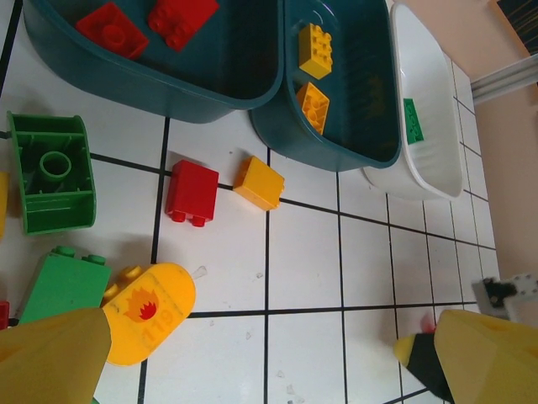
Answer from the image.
Would a robot be mistaken if it reported that the green brick seen at (68, 284) appears left of the yellow lego seen at (258, 183) in the camera image? -> no
Of the statements the yellow lego seen at (258, 183) is nearer or the green brick seen at (68, 284) is nearer, regarding closeness to the lens, which one is an error? -> the yellow lego is nearer
Reading the image from its left edge, does the green brick seen at (68, 284) come later than the yellow lego seen at (258, 183)? -> no
